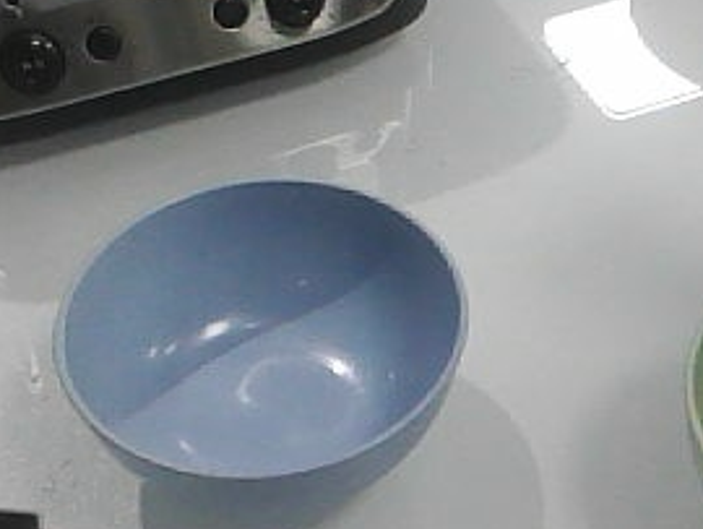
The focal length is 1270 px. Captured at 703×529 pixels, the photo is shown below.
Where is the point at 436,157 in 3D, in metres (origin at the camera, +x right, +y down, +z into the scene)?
(0.038, -0.047, 0.566)

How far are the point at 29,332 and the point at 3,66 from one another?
0.374 ft

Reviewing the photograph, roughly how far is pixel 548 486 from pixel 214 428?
121 millimetres

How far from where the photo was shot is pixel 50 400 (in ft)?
1.575

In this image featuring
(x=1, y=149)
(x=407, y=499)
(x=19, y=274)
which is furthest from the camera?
(x=1, y=149)

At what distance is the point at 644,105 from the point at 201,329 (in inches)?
9.44

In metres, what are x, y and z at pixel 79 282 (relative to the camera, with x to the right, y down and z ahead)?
(-0.091, 0.006, 0.439)

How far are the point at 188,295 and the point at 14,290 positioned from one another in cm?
8.8

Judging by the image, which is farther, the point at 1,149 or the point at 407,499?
the point at 1,149

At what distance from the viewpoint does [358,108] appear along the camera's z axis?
23.39 inches

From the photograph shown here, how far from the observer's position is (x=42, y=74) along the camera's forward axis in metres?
0.546

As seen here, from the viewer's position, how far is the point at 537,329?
1.608 ft

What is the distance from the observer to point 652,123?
575 millimetres

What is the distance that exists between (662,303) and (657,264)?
0.072ft

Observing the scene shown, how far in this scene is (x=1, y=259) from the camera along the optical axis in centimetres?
53.5

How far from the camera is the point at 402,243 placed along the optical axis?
18.13 inches

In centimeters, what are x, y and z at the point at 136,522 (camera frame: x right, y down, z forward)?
(-7.3, 8.8, 43.9)

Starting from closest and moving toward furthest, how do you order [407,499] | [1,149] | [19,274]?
[407,499], [19,274], [1,149]

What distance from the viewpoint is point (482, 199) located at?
54.5cm

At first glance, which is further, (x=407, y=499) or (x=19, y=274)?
(x=19, y=274)

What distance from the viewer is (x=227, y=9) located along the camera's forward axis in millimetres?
566

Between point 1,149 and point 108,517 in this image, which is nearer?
point 108,517

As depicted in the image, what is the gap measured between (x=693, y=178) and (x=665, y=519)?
18.0 cm
